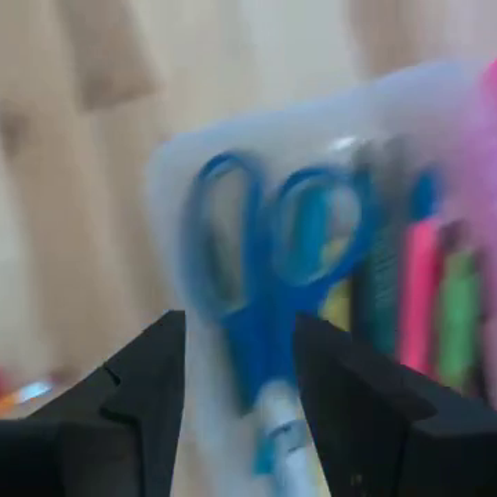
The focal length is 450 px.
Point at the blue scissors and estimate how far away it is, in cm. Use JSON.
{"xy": [286, 285], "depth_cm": 18.0}
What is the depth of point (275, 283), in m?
0.18
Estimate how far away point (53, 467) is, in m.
0.04
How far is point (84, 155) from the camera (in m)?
0.22
